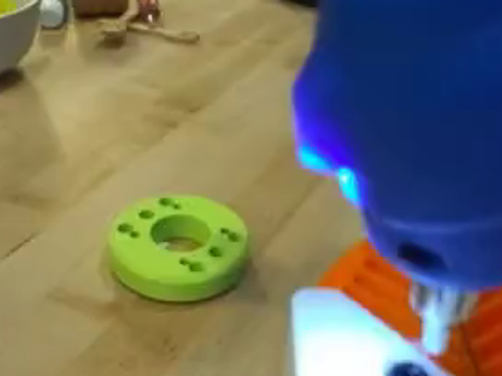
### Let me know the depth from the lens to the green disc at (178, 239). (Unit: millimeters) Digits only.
441

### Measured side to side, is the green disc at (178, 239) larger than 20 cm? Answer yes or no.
no

